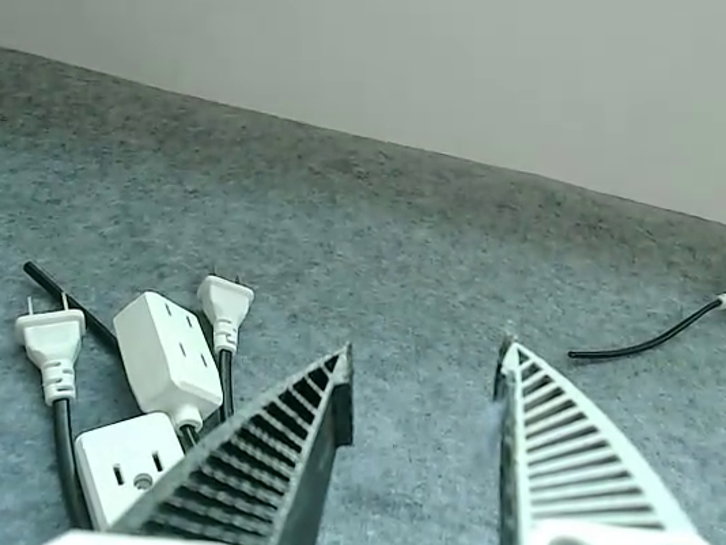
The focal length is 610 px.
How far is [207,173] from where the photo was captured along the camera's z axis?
361 millimetres

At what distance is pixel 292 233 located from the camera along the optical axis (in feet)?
1.11

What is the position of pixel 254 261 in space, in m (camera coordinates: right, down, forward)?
(-0.054, -0.005, 0.310)

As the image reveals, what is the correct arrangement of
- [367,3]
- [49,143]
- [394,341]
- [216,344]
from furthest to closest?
1. [367,3]
2. [49,143]
3. [394,341]
4. [216,344]

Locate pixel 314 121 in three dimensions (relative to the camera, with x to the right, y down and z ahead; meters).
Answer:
(-0.035, -0.109, 0.447)

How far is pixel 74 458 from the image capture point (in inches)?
7.91

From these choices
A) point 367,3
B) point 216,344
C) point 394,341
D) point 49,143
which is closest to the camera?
point 216,344

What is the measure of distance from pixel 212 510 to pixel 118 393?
0.16 m

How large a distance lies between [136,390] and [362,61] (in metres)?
0.29

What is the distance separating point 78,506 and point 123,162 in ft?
0.70

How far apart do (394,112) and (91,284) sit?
252 millimetres

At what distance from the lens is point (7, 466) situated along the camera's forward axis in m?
0.20

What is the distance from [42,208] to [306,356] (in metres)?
0.15

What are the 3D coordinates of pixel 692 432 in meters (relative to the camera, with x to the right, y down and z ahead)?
(0.159, 0.078, 0.291)

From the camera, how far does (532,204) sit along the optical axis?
436 mm

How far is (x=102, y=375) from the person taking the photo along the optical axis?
23.5cm

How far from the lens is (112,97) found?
1.306ft

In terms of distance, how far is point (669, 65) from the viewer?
1.370 feet

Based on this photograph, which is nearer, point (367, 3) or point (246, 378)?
point (246, 378)

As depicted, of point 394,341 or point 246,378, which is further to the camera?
point 394,341

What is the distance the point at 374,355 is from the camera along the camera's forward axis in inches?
11.03

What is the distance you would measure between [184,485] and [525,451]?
0.05 m
